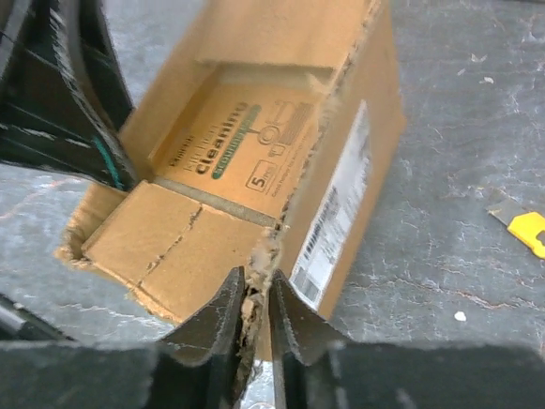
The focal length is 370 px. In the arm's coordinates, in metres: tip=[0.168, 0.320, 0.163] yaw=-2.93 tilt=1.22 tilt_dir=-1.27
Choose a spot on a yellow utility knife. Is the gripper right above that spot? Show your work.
Yellow utility knife: pixel (534, 230)
Going straight down, the gripper lands at: (258, 277)
Offset right in the picture ~ 0.168 m
Offset up in the picture ~ 0.053 m
Picture right, in the arm's axes = (cos(yaw), sin(yaw)) = (cos(-2.93), sin(-2.93)) = (-0.978, -0.210)
Picture up, in the arm's axes = (-sin(yaw), cos(yaw)) = (0.210, -0.978)
Move = offset right * picture right + offset up * picture up = 0.168 * (-0.978, -0.210) + 0.053 * (0.210, -0.978) = (-0.153, -0.087) m
Goal = tip + move = (0.168, 0.320) + (-0.153, -0.087) = (0.015, 0.233) m
Distance to move = sqrt((-0.153)**2 + (-0.087)**2) = 0.176 m
Lined up (within 0.02 m)? 0.176 >= 0.02, so no
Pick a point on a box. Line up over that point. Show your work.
Box: pixel (261, 136)
Going straight down, the gripper lands at: (258, 277)
Offset right in the picture ~ -0.005 m
Offset up in the picture ~ 0.086 m
Picture right, in the arm's axes = (cos(yaw), sin(yaw)) = (cos(-2.93), sin(-2.93)) = (-0.978, -0.210)
Picture up, in the arm's axes = (-sin(yaw), cos(yaw)) = (0.210, -0.978)
Move = offset right * picture right + offset up * picture up = -0.005 * (-0.978, -0.210) + 0.086 * (0.210, -0.978) = (0.023, -0.083) m
Goal = tip + move = (0.168, 0.320) + (0.023, -0.083) = (0.191, 0.237) m
Distance to move = sqrt(0.023**2 + (-0.083)**2) = 0.086 m
Lined up already (within 0.02 m)? 0.086 >= 0.02, so no
